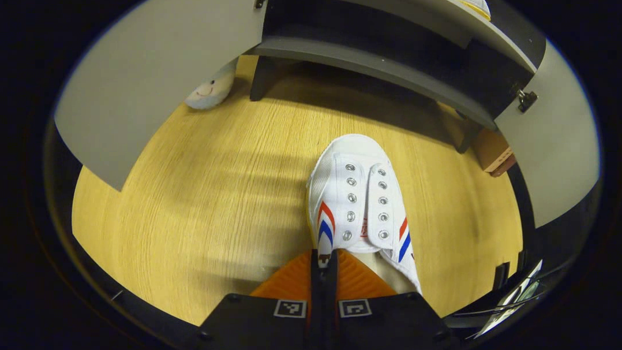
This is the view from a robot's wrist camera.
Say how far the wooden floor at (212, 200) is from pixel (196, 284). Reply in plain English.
It's about 0.118 metres.

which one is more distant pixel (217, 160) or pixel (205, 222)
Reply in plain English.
Pixel (217, 160).

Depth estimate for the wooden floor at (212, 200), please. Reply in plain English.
Looks like 0.191 metres.

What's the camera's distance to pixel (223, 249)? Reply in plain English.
Roughly 0.169 metres from the viewpoint.

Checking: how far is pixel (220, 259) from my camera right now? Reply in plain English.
Looks like 0.164 metres.

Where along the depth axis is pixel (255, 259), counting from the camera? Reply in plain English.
0.171 metres or so.

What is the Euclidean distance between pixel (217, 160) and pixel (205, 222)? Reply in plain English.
Roughly 0.089 metres.

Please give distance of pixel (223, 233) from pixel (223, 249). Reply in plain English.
My estimate is 0.021 metres.

